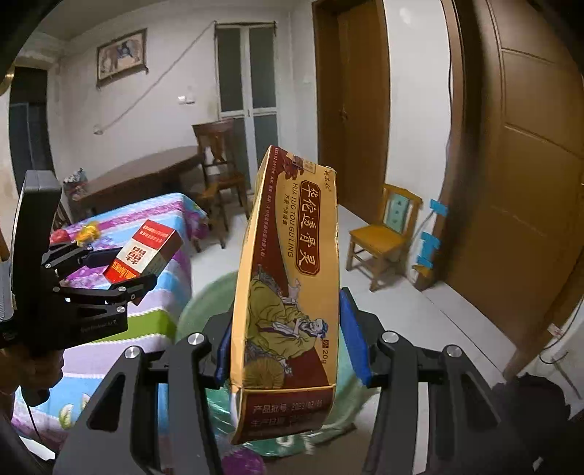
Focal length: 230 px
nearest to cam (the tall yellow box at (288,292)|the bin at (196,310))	the tall yellow box
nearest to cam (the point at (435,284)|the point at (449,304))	the point at (449,304)
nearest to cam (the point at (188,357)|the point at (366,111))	the point at (188,357)
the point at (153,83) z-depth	145.6 cm
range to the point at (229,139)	197.5 cm
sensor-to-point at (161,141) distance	180.7 cm
